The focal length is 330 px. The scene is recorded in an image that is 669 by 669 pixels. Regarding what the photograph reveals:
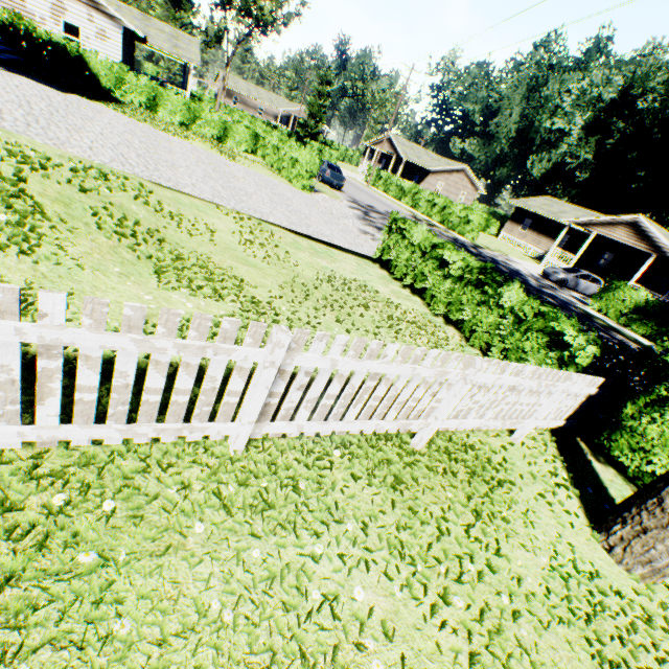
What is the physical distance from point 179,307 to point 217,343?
2.52 m

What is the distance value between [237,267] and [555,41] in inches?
3748

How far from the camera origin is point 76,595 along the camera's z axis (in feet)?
6.02

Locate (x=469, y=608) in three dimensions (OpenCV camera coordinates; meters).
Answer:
(1.18, 2.39, 2.91)

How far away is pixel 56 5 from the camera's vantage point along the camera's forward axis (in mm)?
19984

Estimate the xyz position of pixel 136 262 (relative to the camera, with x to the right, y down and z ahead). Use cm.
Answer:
(-292, -106, 493)

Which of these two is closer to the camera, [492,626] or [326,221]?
[492,626]

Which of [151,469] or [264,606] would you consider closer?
[264,606]

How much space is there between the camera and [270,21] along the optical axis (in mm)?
36781

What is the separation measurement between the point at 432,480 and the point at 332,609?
211 cm

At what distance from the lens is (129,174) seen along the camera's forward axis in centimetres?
838

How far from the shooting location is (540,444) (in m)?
6.00

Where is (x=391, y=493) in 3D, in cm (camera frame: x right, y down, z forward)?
(60, 168, 352)

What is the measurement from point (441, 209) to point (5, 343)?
1385 inches

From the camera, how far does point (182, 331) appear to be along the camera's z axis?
4082mm

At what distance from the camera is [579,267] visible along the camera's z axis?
3525cm

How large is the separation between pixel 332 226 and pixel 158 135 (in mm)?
8618

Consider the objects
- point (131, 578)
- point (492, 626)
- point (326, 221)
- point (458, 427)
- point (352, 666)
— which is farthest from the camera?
point (326, 221)

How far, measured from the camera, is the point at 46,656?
1.61 m

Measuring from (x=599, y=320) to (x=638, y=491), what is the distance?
18108 mm

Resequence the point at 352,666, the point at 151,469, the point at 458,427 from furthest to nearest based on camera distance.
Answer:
the point at 458,427 > the point at 151,469 > the point at 352,666

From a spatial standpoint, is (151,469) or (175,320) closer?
(175,320)

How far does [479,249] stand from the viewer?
26.8 metres
